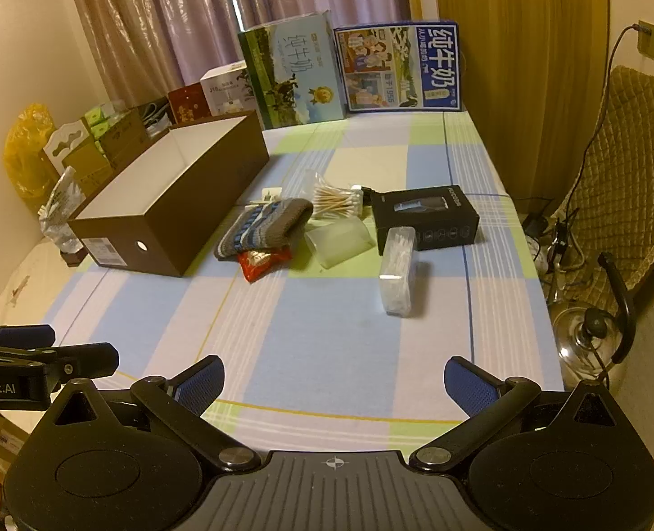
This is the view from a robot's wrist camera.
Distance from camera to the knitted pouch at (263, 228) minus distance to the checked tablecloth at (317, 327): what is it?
approx. 6 centimetres
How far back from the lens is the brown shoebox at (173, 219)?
approx. 44 centimetres
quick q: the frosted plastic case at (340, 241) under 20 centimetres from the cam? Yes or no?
no
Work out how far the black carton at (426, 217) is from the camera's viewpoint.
approx. 39 centimetres
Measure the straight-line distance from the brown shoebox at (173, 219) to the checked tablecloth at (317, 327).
approx. 26 centimetres
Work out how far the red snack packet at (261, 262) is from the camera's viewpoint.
approx. 43 centimetres
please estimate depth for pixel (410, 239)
approx. 35 centimetres
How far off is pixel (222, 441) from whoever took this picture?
approx. 6 centimetres
